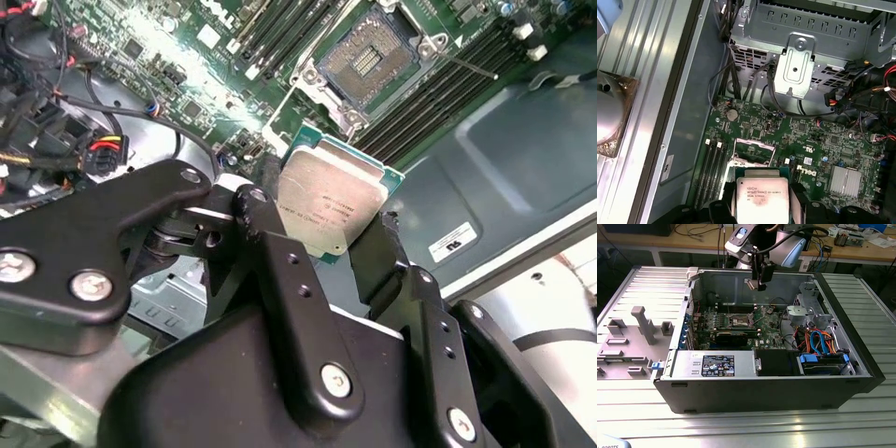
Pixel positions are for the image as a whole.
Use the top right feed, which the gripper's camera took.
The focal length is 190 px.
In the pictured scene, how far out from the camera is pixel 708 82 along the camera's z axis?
0.288 m

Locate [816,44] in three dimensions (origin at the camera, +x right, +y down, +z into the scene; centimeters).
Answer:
(9.6, -9.5, 25.0)

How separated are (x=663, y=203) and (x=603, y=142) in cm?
21.4

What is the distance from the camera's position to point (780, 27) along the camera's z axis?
0.254 m

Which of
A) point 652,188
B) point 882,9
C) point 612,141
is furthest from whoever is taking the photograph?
point 612,141

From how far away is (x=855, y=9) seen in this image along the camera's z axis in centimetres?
25.1

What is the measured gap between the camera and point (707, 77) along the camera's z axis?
28.0cm

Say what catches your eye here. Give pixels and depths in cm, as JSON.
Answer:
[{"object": "green circuit board", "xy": [821, 149], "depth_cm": 31.5}, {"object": "cpu", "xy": [760, 198], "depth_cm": 14.5}]

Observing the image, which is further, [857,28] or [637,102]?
[637,102]

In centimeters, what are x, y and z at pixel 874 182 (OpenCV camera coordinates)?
(21.4, 11.3, 30.5)

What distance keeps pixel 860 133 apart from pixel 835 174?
0.268 feet

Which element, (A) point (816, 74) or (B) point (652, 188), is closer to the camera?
(B) point (652, 188)

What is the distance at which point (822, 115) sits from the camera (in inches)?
12.13

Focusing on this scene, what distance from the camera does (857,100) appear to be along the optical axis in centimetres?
24.6

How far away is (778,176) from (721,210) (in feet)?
0.230

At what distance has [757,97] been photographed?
0.344 metres

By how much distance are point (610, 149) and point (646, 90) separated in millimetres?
134

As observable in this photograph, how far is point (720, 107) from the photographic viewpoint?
0.331 metres
